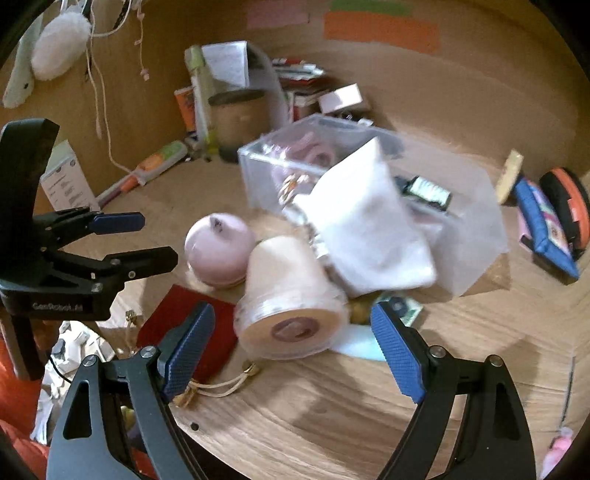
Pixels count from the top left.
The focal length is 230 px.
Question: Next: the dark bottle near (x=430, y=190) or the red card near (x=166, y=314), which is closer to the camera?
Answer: The nearer one is the red card.

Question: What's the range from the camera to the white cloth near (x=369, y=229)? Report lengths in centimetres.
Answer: Looks like 13.9 cm.

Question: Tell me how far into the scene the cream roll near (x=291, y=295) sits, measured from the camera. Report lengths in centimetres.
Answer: The cream roll near (x=291, y=295) sits about 10.8 cm away.

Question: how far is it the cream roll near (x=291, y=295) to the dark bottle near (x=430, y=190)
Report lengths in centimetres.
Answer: About 20.4 cm apart.

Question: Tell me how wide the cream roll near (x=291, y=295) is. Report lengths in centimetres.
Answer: I'd estimate 5.9 cm.

